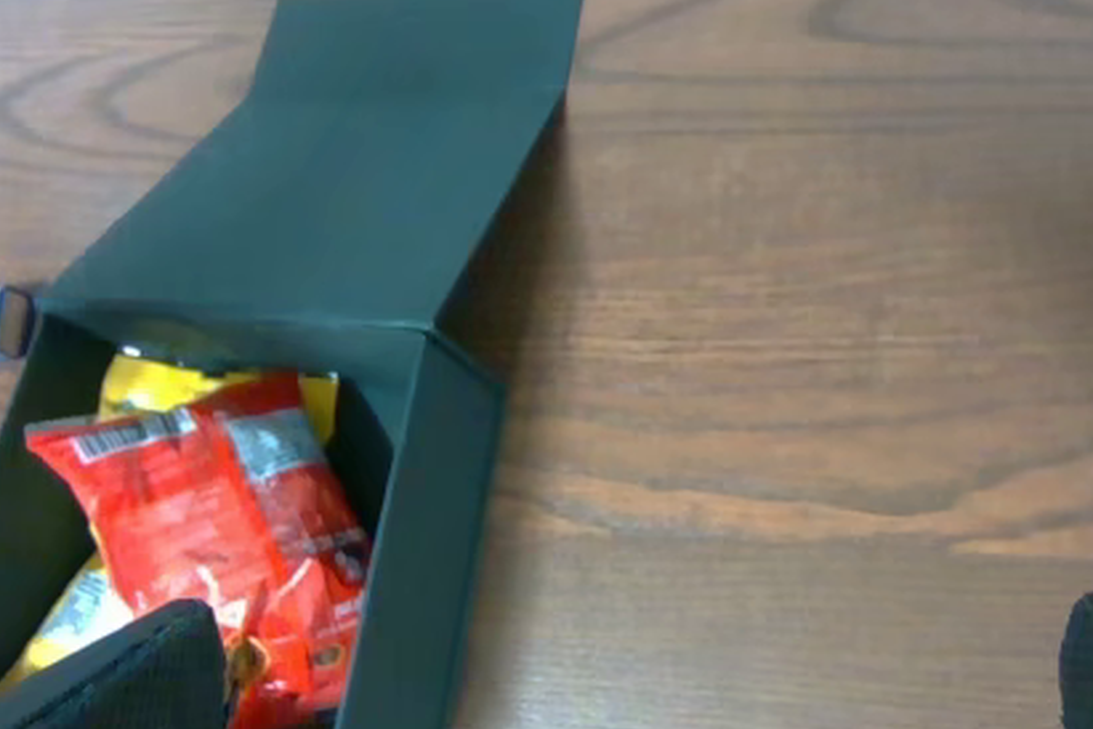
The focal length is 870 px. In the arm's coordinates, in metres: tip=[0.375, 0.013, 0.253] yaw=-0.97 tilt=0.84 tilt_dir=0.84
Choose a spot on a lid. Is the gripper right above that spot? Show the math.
Lid: at (315, 216)
Going straight down, the gripper lands at: (798, 684)
Gap right in the image ~ -0.201 m
Gap up in the image ~ 0.196 m
Image right, in the arm's axes = (cos(yaw), sin(yaw)) = (cos(-0.97), sin(-0.97)) = (0.565, -0.825)
Image up, in the arm's axes = (-sin(yaw), cos(yaw)) = (0.825, 0.565)
Move = gap right * image right + gap up * image up = -0.201 * (0.565, -0.825) + 0.196 * (0.825, 0.565) = (0.048, 0.277) m
Goal = tip + move = (0.375, 0.013) + (0.048, 0.277) = (0.423, 0.290) m
Distance to move = sqrt(0.048**2 + 0.277**2) = 0.281 m
Lined up (within 0.02 m)? 0.281 >= 0.02, so no
